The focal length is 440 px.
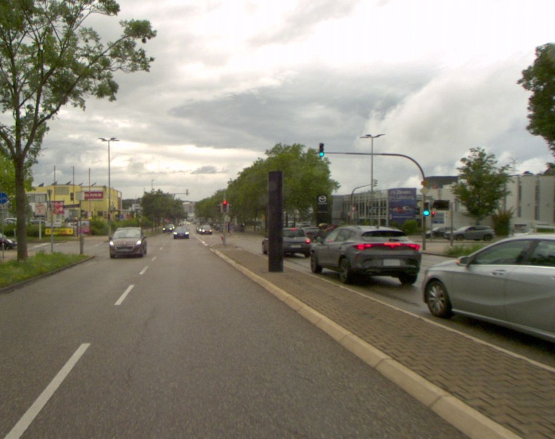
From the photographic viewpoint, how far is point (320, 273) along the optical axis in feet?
47.5

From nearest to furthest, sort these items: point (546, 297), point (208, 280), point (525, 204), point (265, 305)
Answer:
1. point (546, 297)
2. point (265, 305)
3. point (208, 280)
4. point (525, 204)

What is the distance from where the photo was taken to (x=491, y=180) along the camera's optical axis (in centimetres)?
7444

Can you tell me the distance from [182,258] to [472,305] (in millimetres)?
16695

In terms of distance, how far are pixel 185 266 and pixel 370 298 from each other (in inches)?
359

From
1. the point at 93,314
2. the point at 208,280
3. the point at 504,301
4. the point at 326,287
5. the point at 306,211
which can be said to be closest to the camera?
the point at 504,301

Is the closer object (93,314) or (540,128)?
(93,314)

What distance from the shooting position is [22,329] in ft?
21.8

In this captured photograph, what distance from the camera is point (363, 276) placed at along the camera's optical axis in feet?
37.8

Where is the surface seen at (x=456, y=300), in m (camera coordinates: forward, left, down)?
(7.47, -2.56, 1.23)

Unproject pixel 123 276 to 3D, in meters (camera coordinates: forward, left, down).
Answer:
(14.13, 5.28, 1.93)

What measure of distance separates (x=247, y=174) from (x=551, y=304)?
247 ft

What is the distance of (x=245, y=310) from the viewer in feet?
28.2

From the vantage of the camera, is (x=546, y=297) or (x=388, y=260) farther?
(x=388, y=260)

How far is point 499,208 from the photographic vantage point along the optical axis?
72753mm

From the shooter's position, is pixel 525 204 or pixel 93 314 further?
pixel 525 204

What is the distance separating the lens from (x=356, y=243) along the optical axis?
12.0 m

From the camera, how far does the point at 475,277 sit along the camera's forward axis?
722cm

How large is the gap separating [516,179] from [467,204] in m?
5.73

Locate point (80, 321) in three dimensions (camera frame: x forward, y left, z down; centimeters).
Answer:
(736, 360, 184)

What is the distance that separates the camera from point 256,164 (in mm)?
72208

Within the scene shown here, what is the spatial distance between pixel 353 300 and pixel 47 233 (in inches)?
1952

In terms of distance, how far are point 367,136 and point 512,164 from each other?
83.0 ft
